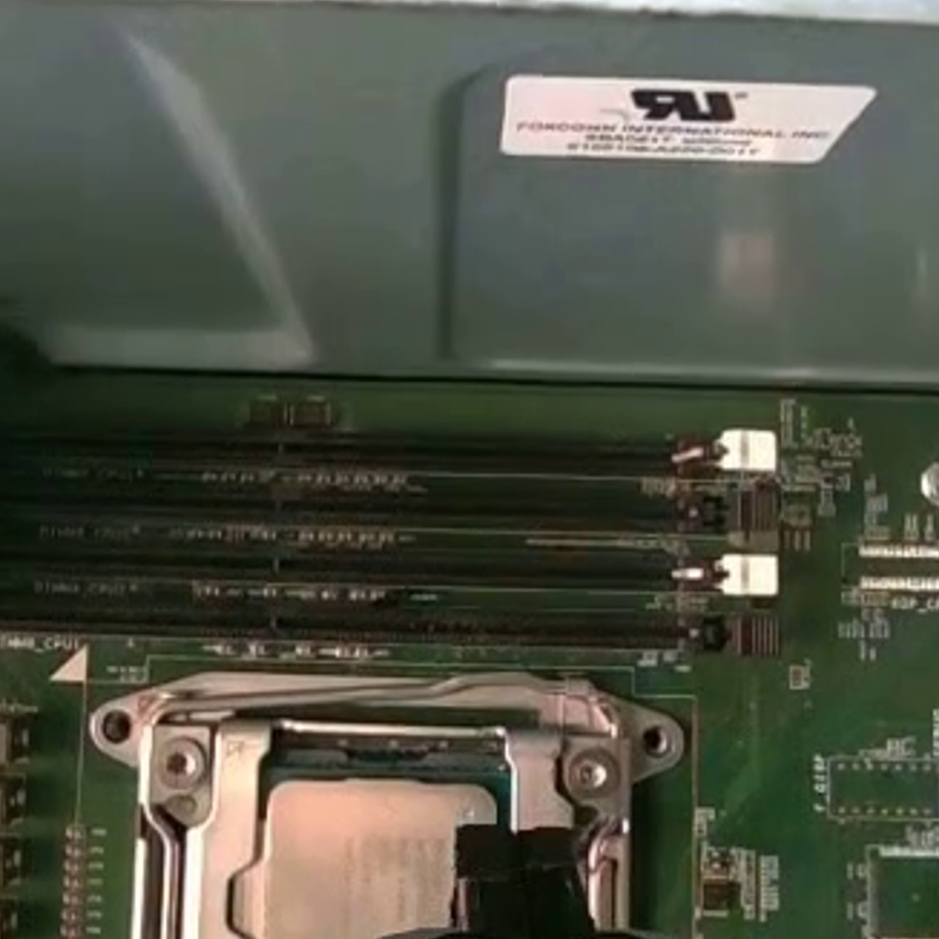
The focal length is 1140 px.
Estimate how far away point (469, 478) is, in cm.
20.3
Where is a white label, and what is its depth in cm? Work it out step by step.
Pixel: (575, 119)
Opposite edges: (504, 115), (846, 126)
Span in pixels = √((846 − 504)² + (126 − 115)²) = 342 px
Physical span ≈ 3.0 cm
Depth = focal length × physical span ÷ span in pixels = 1140 × 3.0 ÷ 342 = 10.0 cm
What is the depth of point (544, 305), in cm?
16.3
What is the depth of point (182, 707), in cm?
19.5
